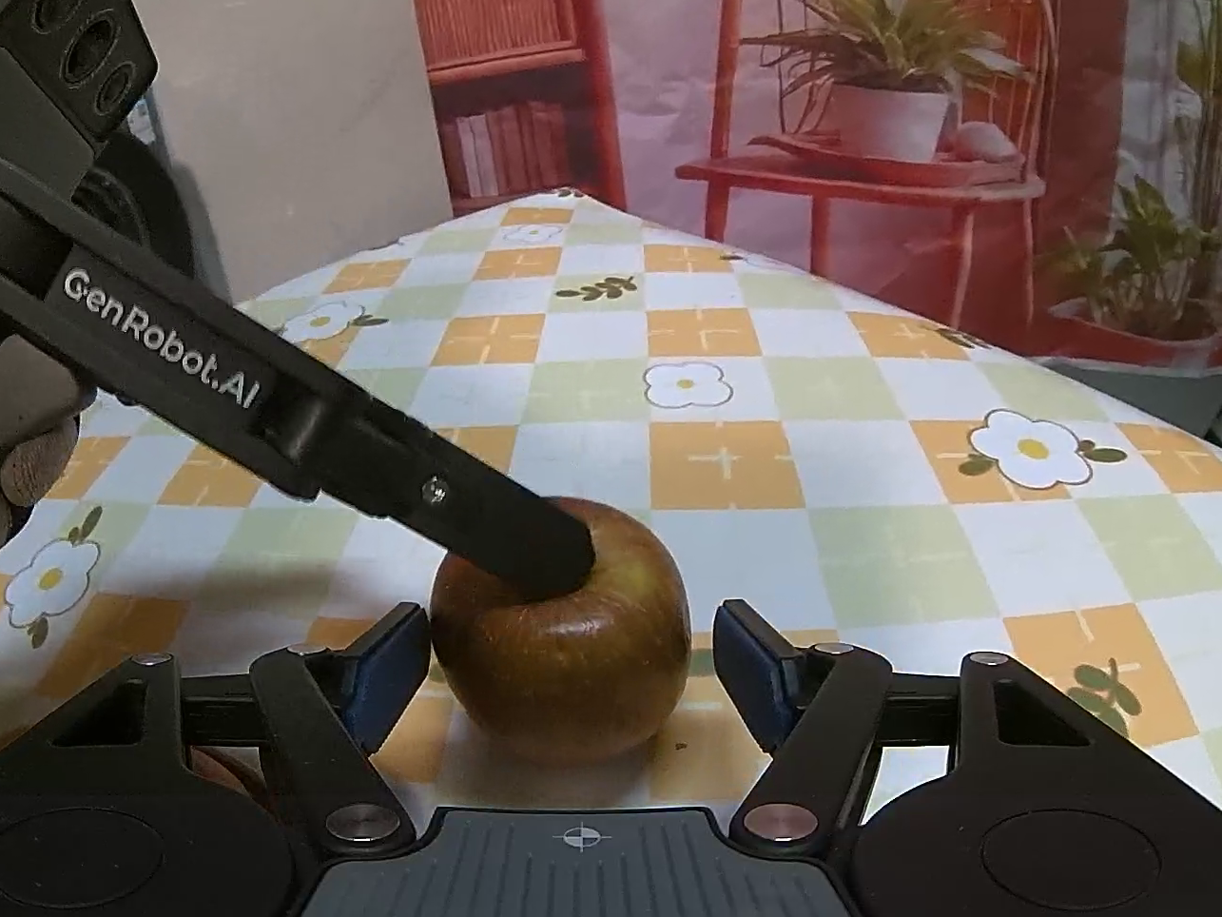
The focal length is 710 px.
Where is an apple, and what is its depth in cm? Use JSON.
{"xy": [576, 678], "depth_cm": 12.4}
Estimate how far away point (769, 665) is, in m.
0.105
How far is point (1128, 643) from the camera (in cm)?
16.7
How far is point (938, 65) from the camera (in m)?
0.633
